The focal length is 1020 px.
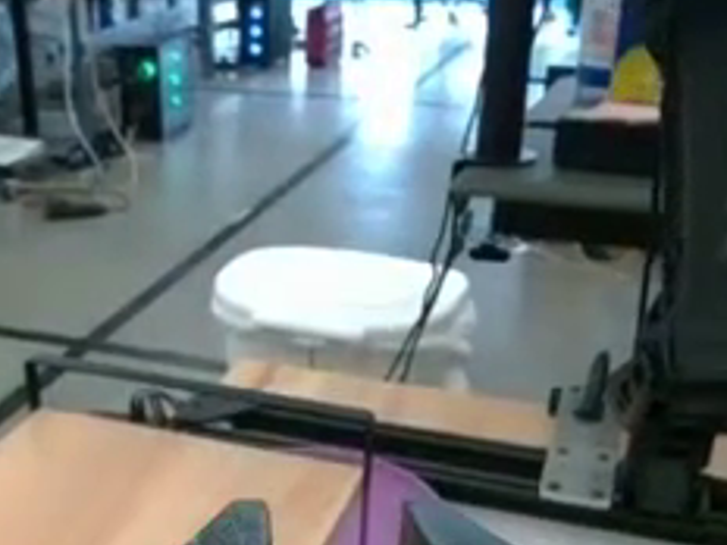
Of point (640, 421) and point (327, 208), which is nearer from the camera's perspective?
point (640, 421)

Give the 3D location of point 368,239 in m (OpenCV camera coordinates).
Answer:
(0.006, -0.114, 3.817)

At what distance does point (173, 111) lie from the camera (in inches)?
203.13

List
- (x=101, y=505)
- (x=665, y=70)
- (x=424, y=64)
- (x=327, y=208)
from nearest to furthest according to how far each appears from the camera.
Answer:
(x=101, y=505) < (x=665, y=70) < (x=327, y=208) < (x=424, y=64)

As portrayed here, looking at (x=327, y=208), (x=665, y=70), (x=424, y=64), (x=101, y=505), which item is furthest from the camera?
(x=424, y=64)

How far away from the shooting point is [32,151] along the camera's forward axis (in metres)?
4.386

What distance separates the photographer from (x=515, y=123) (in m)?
1.143

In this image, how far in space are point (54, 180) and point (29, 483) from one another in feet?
13.146

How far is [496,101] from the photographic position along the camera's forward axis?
3.711 feet

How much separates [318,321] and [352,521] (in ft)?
3.094

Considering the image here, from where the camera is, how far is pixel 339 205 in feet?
13.625

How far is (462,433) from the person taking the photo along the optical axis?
0.851 metres

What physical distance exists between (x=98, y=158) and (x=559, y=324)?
236.1cm

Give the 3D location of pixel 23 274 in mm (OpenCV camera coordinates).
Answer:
(-1172, 3, 3403)

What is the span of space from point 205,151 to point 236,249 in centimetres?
132.0

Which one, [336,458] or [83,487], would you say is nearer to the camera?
[83,487]

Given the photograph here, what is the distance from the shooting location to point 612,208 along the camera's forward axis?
1.052 metres

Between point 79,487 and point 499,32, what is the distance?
761mm

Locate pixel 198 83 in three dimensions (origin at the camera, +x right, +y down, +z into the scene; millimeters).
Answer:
(-970, -1090, 5968)

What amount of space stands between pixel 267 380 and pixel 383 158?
12.736 feet

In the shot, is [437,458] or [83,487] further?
[437,458]

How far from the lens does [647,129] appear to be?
110.2 centimetres

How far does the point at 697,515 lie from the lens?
0.744 m
